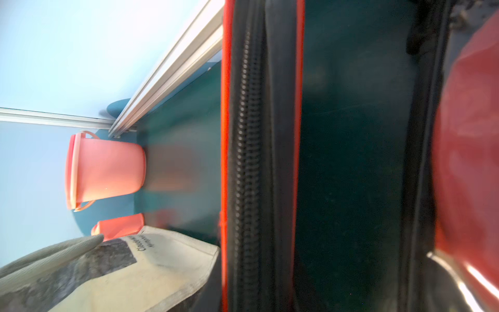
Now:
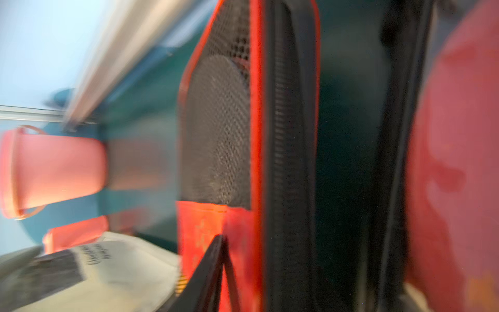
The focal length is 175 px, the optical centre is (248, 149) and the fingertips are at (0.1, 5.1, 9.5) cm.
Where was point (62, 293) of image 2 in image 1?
[121, 271]
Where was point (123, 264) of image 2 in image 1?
[165, 252]
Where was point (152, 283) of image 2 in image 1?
[192, 268]
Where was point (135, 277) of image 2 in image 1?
[177, 262]
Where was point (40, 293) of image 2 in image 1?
[104, 270]
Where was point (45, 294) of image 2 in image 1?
[108, 271]
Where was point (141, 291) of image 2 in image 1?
[183, 274]
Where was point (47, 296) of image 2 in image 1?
[110, 273]
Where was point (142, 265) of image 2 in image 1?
[181, 253]
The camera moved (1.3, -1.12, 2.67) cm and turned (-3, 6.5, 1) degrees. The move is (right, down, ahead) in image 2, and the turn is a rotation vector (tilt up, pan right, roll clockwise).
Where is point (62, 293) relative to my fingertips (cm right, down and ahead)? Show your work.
Match in image 1: (121, 271)
Lens distortion: small
Corrected for the turn = (121, 271) rotated by (3, -6.5, -1) degrees = (96, 271)
Parallax in x = 96 − 62 = 34 px
Pixels from centre = 96 − 248 = -152 px
Depth = (focal length × move right − pixels from centre × move ahead) ÷ parallax = (175 × 1.3 − (-152) × 2.67) ÷ 34 = (227.5 − (-405.84)) ÷ 34 = 633.34 ÷ 34 = 18.6 cm
Right of the camera ≈ -19.8 cm
Down from the camera ≈ 14.3 cm
Offset = (right, down, depth) − fingertips = (-19.8, 14.3, 18.6) − (0.1, 5.1, 9.5) = (-19.9, 9.2, 9.1) cm
Between the fingers? no
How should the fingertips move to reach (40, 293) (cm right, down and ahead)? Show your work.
Match in image 1: (104, 270)
Lens distortion: small
Corrected for the turn = (104, 270) rotated by (3, -6.5, -1) degrees = (76, 272)
Parallax in x = 76 − 40 = 36 px
Pixels from centre = 76 − 248 = -172 px
Depth = (focal length × move right − pixels from centre × move ahead) ÷ parallax = (175 × 1.3 − (-172) × 2.67) ÷ 36 = (227.5 − (-459.24)) ÷ 36 = 686.74 ÷ 36 = 19.1 cm
Right of the camera ≈ -22.7 cm
Down from the camera ≈ 14.7 cm
Offset = (right, down, depth) − fingertips = (-22.7, 14.7, 19.1) − (0.1, 5.1, 9.5) = (-22.8, 9.6, 9.6) cm
Between the fingers? no
